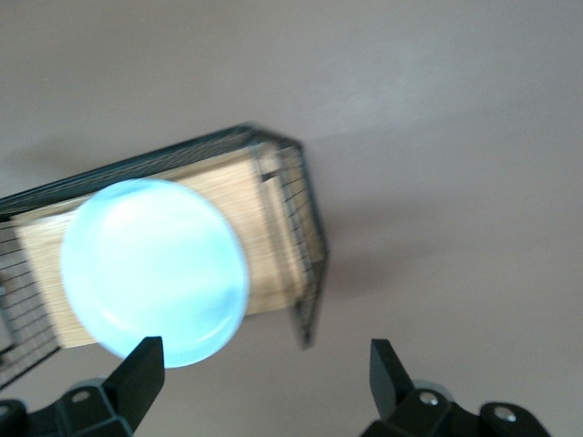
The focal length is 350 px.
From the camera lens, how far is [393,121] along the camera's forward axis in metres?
0.437

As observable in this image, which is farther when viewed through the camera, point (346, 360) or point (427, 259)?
point (346, 360)

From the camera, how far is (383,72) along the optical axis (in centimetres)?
42.8

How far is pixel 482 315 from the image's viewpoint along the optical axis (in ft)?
1.524

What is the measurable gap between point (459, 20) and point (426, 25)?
0.120 ft

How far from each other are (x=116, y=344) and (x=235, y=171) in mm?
223

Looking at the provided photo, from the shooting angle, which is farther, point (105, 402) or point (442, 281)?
point (442, 281)

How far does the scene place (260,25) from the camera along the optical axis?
1.444 ft

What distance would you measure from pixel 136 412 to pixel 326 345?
1.355 feet

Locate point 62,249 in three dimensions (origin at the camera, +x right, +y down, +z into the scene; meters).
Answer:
(-0.232, 0.030, 0.350)

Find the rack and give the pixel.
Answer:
[306, 245]

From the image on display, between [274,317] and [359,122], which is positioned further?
[274,317]

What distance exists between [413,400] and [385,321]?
1.322 feet

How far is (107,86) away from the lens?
48.6cm

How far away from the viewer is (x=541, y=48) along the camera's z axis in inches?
15.66

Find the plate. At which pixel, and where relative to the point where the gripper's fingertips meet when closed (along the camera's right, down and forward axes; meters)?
(156, 272), offset (-0.125, -0.008, 0.183)

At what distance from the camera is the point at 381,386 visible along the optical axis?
12.8cm

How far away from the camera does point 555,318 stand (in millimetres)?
450

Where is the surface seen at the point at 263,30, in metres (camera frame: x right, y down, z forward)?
(-0.038, -0.238, 0.441)
